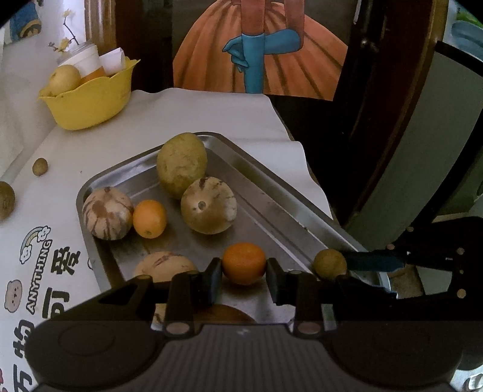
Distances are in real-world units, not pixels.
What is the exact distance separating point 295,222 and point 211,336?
17.6 cm

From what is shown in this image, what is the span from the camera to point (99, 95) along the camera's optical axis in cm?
27.9

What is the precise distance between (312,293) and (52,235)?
0.259 m

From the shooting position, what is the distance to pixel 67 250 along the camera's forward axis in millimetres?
174

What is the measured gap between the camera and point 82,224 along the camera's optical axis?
18.4 centimetres

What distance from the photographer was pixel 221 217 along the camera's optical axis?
18.4 cm

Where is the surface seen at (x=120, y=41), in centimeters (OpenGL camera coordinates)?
(-28.6, 39.2, -35.2)

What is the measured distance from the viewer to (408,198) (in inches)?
23.11

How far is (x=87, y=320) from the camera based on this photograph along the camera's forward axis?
0.174 feet

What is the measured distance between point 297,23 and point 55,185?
0.765 m

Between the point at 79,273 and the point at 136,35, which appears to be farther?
the point at 136,35

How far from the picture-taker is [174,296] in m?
0.082

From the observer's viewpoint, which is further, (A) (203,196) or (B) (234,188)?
(B) (234,188)

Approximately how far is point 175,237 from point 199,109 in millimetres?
286

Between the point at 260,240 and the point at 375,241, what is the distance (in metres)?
0.766

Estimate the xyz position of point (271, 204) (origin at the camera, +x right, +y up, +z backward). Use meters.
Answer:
(0.031, 0.005, -0.233)

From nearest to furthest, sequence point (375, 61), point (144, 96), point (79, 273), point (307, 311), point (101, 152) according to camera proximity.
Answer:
point (307, 311), point (79, 273), point (101, 152), point (144, 96), point (375, 61)

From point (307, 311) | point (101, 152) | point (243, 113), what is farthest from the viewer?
point (243, 113)

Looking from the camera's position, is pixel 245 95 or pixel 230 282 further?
pixel 245 95

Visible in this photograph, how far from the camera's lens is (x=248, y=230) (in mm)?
211

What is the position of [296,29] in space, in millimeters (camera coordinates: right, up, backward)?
(173, 578, -533)

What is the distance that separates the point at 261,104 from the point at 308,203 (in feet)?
0.994

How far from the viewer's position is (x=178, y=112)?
375 mm
